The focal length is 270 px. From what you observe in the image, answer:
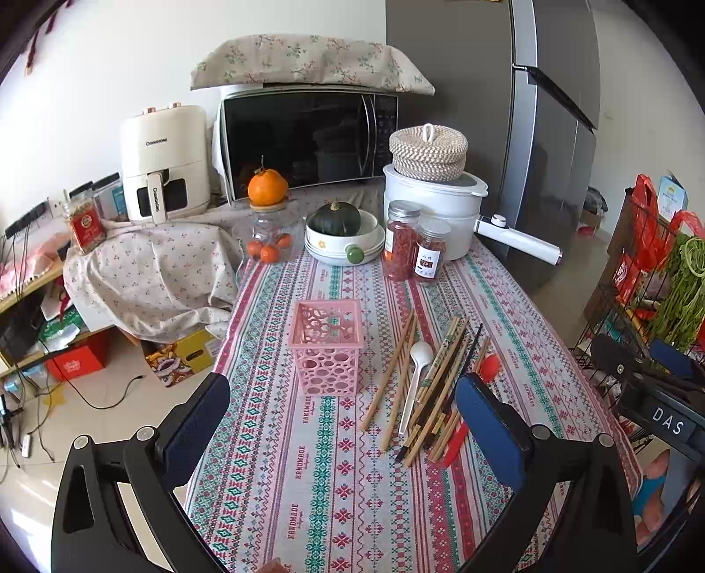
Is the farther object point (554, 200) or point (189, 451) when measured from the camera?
point (554, 200)

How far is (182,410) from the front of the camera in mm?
74

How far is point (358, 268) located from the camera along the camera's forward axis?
1.816ft

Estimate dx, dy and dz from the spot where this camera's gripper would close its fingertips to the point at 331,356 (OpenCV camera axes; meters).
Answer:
(-0.014, 0.027, 0.147)

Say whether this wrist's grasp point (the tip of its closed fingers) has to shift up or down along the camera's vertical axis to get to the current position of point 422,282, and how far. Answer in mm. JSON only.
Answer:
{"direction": "up", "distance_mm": 65}

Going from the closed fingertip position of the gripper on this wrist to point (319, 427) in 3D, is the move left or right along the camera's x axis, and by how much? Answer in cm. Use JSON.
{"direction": "left", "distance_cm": 2.9}

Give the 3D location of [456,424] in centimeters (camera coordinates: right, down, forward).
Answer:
(13.6, 15.4, 28.3)

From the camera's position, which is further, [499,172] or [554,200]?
[554,200]

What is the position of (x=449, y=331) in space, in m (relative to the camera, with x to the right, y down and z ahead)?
(0.168, 0.054, 0.408)

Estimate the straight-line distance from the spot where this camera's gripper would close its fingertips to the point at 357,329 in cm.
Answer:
15.2

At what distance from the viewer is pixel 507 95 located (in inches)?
17.39

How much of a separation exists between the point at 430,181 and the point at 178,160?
557 mm

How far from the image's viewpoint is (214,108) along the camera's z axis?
1.786 ft

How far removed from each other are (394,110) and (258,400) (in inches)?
28.74

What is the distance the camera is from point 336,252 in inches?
20.34

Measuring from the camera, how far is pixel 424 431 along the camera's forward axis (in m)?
0.28

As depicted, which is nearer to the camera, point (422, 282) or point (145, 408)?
point (422, 282)

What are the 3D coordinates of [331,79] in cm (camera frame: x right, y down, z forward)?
(-3.0, -49.6, 46.7)

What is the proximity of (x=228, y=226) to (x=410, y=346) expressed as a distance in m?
0.50

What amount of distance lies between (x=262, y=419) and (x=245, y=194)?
48.1cm

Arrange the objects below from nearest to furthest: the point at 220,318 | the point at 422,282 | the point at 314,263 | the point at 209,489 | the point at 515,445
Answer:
the point at 515,445 → the point at 209,489 → the point at 422,282 → the point at 314,263 → the point at 220,318

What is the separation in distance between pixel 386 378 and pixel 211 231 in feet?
1.64

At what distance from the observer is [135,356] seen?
0.71 m

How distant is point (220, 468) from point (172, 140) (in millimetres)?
635

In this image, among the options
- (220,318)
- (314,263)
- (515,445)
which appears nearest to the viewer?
(515,445)

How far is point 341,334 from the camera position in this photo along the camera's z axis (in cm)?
34.5

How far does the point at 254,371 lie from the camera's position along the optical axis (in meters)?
0.35
